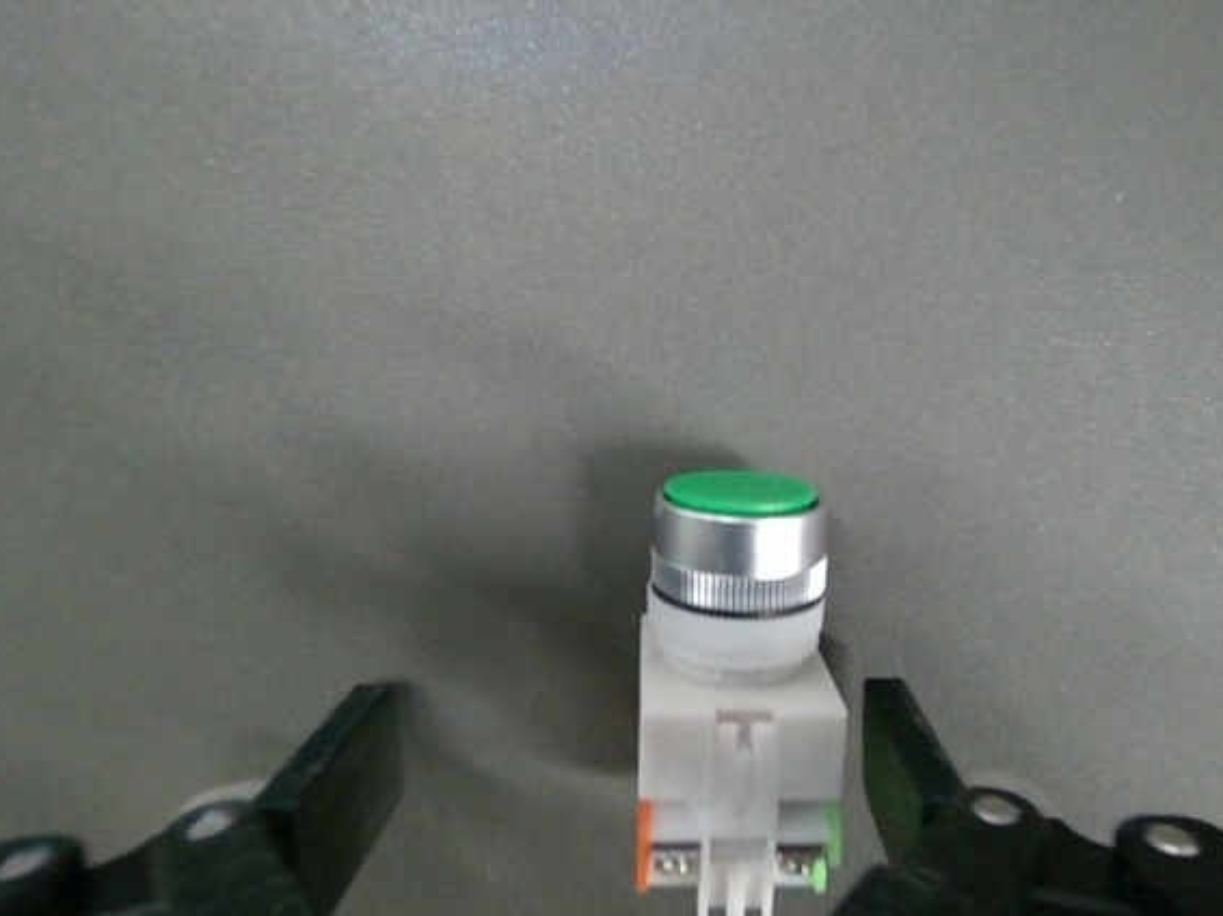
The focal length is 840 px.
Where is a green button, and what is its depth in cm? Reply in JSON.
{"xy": [727, 491], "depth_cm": 13.1}
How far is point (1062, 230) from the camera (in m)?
0.146
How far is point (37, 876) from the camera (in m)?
0.095
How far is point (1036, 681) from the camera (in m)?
0.159
